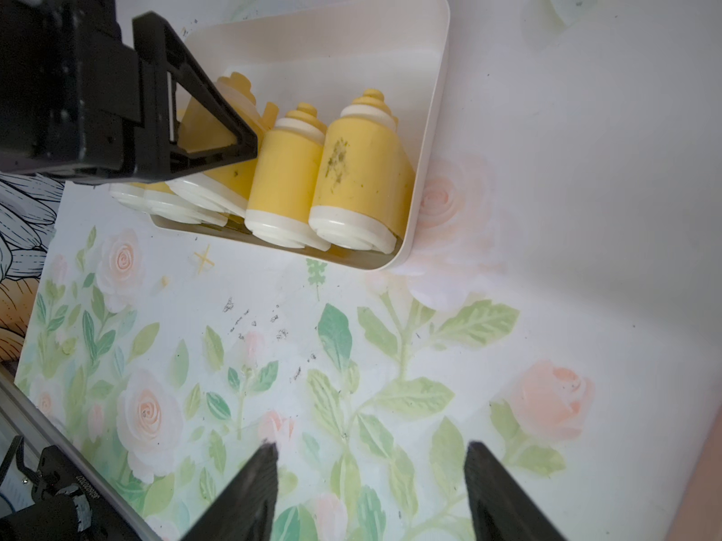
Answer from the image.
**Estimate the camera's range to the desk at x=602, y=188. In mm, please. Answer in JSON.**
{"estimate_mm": 190}

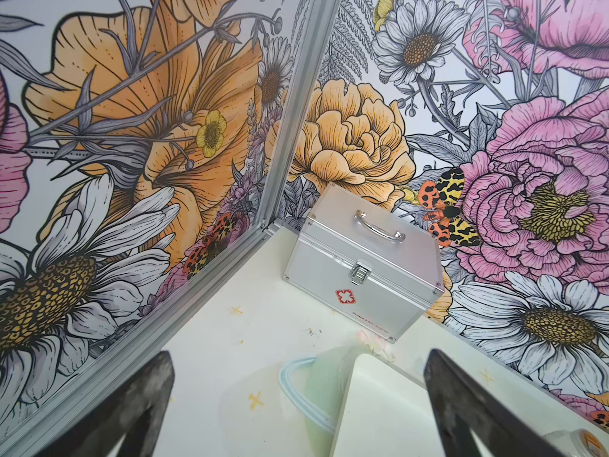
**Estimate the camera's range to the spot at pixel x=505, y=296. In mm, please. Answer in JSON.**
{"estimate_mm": 524}

